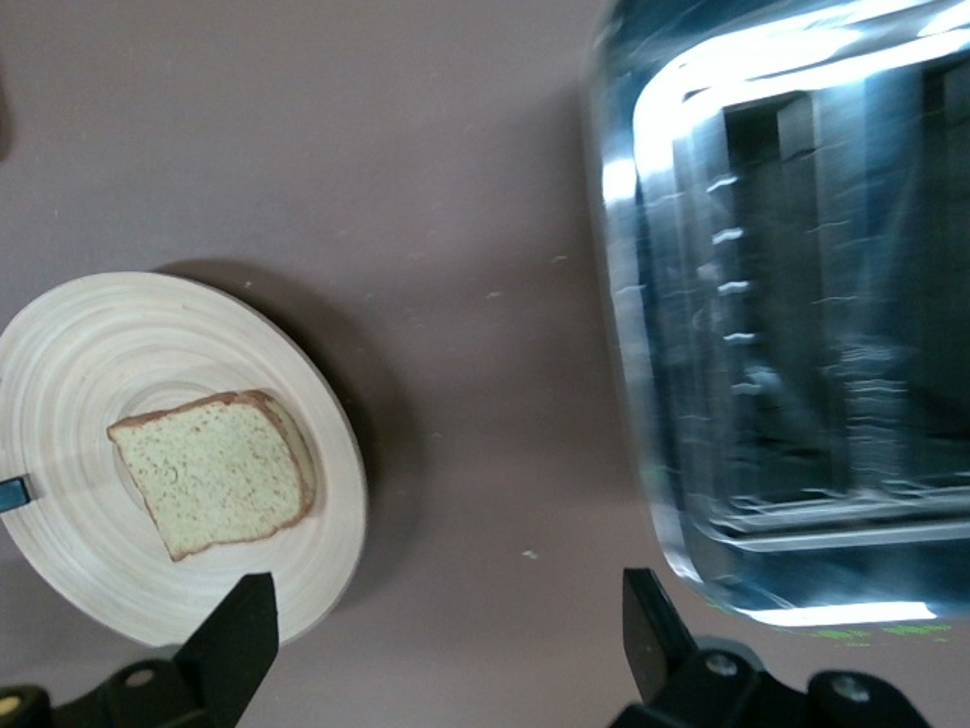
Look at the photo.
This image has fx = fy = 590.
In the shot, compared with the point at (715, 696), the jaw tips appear higher.
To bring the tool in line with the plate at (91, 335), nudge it left.
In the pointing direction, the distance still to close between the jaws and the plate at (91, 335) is 26.7 cm.
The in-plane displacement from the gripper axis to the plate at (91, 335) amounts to 27.4 cm to the left and 5.2 cm up.
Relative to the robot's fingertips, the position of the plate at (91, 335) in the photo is higher.
